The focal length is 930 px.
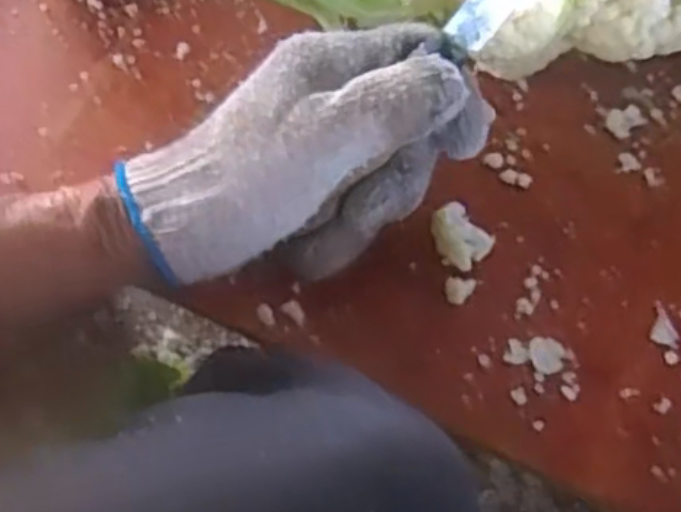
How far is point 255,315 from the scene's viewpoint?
374 millimetres

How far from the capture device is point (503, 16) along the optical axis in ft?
1.19

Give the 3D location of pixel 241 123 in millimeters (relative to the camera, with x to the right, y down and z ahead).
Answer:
(-35, -47, 324)

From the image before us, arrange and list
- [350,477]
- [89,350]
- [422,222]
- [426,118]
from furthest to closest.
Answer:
[422,222] > [89,350] > [426,118] > [350,477]

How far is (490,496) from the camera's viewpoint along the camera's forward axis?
70.3 centimetres

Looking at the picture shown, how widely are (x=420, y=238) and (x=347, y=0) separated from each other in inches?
4.05

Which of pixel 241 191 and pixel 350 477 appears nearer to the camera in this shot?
pixel 350 477

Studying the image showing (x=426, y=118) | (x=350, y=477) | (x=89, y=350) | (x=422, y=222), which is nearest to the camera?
(x=350, y=477)

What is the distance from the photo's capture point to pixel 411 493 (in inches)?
10.57

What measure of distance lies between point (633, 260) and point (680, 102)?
8.3 centimetres

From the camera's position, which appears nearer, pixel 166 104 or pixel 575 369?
pixel 575 369

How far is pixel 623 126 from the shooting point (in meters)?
0.42

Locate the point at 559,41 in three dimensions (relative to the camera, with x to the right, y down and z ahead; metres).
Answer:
(0.093, -0.092, 0.398)

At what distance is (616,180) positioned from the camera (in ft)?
1.34

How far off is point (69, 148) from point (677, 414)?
276 millimetres

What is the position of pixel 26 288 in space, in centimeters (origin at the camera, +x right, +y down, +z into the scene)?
(-11.8, 1.2, 34.2)

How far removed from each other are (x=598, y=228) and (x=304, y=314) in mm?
130

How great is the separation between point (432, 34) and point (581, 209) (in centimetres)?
11.4

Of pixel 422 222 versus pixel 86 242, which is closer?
pixel 86 242

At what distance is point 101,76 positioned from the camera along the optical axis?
1.383ft

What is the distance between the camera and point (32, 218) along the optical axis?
34.0cm

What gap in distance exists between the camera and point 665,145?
0.42 meters
